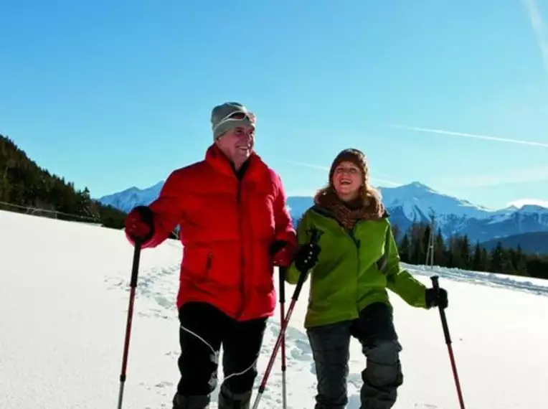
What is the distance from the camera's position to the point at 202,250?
2.88m

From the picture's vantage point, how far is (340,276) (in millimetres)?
3216

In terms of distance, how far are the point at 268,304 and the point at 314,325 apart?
1.29ft

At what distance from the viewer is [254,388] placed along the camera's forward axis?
4020mm

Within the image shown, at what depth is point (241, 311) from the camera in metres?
2.87

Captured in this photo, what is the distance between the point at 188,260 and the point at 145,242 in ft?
0.85

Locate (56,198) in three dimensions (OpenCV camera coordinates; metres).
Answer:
(-23.84, -0.67, 55.89)

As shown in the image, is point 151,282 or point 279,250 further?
point 151,282

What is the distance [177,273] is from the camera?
35.1 ft

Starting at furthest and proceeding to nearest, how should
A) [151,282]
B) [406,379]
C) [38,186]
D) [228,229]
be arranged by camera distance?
1. [38,186]
2. [151,282]
3. [406,379]
4. [228,229]

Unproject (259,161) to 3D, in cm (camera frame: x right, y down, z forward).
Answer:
(-9, -26, 314)

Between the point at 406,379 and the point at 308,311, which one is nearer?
the point at 308,311

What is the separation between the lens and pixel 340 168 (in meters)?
3.41

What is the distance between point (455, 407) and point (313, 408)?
118 cm

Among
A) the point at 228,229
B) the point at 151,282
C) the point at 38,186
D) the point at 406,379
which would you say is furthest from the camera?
the point at 38,186

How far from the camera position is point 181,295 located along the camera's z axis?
292 centimetres

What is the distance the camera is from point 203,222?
115 inches

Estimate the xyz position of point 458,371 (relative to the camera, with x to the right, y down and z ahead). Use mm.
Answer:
(1850, 1670, 5108)

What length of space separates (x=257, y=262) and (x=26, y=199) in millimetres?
58239

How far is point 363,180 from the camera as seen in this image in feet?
11.3

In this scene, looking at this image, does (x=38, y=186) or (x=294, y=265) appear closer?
(x=294, y=265)

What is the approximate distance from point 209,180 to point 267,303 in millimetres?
800

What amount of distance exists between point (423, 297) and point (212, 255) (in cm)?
148
